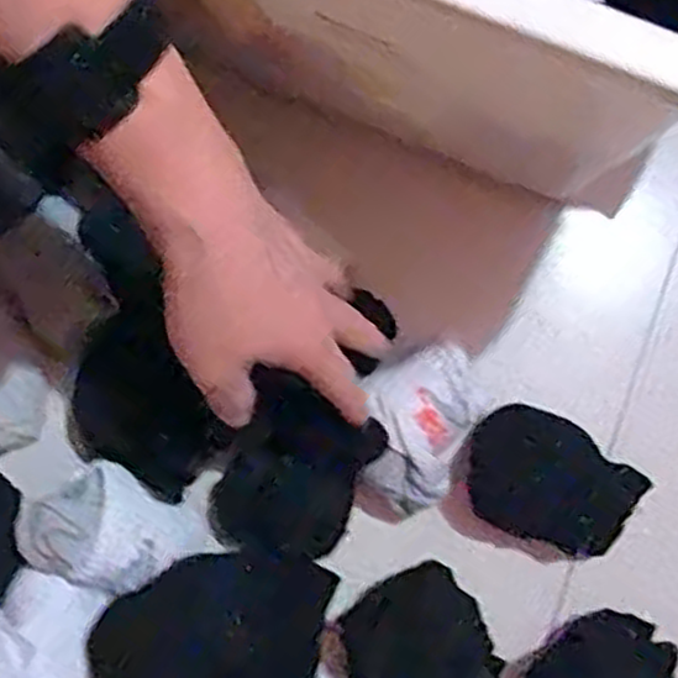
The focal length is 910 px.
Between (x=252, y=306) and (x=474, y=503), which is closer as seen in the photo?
(x=252, y=306)

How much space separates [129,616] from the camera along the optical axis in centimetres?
49.6

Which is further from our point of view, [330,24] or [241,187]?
[330,24]

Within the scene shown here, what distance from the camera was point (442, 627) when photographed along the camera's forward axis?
0.509m

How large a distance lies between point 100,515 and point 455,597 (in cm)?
19.6

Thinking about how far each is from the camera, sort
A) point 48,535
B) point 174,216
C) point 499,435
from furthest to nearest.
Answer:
1. point 499,435
2. point 48,535
3. point 174,216

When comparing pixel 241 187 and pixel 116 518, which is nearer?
pixel 241 187

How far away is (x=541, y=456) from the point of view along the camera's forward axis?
53.3 cm

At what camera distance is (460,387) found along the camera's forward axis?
503 millimetres

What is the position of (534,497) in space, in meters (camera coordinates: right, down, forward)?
(0.112, 0.090, 0.533)

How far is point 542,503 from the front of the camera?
0.533 m

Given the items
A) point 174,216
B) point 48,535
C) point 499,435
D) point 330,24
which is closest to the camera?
point 174,216

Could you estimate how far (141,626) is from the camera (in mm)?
496

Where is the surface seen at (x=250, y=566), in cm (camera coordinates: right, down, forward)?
(-4.9, 12.3, 50.5)

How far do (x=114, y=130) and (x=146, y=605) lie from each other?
0.940 feet

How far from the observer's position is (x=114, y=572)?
48.0cm

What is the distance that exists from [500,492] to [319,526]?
0.110 m

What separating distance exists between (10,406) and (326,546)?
199 millimetres

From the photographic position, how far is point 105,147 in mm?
315

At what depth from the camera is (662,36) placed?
11.44 inches

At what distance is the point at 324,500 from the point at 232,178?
225 mm

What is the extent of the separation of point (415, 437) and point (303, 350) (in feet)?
0.427

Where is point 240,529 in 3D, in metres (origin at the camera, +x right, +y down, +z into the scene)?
(-0.054, 0.103, 0.507)
